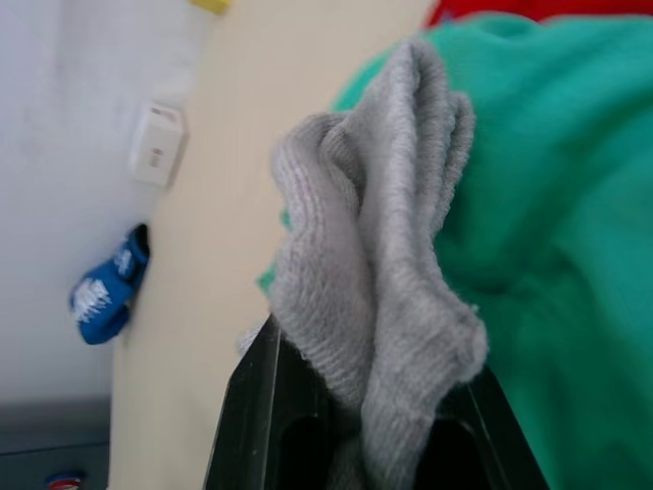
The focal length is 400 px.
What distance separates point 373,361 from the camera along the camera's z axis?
0.197 feet

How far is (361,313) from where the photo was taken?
0.202ft

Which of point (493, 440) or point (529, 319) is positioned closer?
point (493, 440)

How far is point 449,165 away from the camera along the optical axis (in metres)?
0.081

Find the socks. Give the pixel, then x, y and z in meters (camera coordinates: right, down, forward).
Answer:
[389, 255], at (0.010, 0.002, 0.062)

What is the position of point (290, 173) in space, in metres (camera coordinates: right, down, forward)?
(-0.007, -0.012, 0.072)

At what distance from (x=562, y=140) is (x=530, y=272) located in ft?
0.096

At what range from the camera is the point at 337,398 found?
60mm

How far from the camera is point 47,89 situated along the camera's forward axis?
0.639 m

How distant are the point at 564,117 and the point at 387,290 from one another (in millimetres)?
54

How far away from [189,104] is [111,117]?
153 mm

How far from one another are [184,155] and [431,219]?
0.655 meters

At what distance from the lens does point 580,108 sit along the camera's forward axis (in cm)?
7.8

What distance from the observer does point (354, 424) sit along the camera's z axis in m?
0.061

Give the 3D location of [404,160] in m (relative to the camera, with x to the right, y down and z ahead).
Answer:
(0.013, -0.014, 0.069)

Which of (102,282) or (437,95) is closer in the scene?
(437,95)

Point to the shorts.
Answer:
(571,203)

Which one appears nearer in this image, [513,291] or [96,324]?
[513,291]

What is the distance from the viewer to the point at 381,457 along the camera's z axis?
57 millimetres
